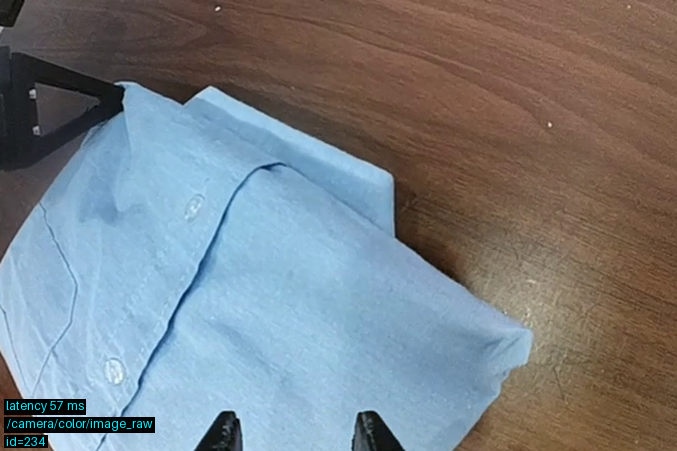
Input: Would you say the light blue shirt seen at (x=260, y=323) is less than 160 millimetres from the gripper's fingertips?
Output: yes
